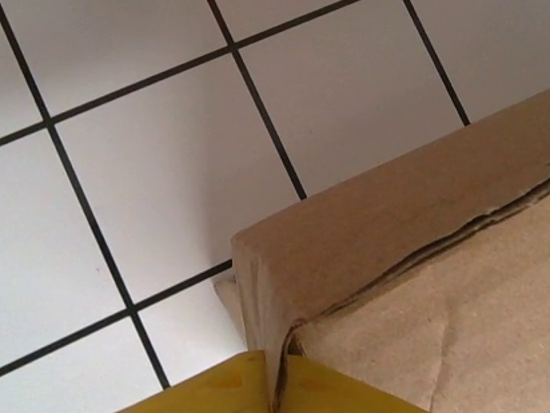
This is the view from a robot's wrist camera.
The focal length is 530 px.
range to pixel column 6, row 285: 24.6cm
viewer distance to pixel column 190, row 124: 26.5cm
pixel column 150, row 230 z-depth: 25.8cm
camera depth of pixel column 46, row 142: 25.3cm
